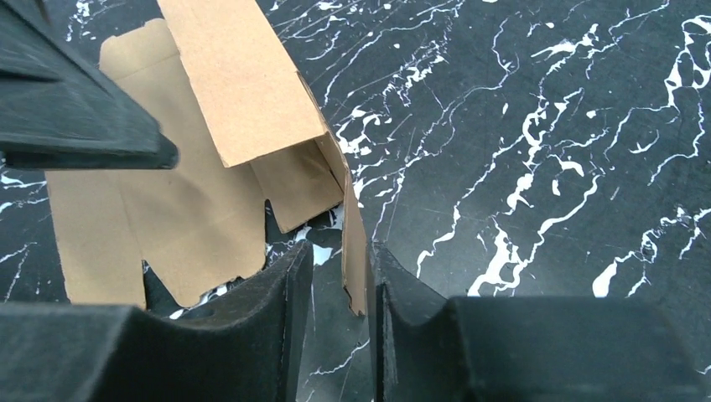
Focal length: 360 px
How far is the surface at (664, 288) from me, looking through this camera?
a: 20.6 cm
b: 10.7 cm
a: 20.6 cm
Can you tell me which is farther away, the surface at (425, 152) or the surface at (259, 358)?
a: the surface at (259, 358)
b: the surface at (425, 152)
b: the surface at (425, 152)
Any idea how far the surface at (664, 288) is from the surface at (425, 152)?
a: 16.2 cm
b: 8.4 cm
a: 16.2 cm
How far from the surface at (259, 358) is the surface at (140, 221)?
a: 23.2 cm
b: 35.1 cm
a: 23.2 cm
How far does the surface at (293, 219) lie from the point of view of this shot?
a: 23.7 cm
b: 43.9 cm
a: 23.7 cm
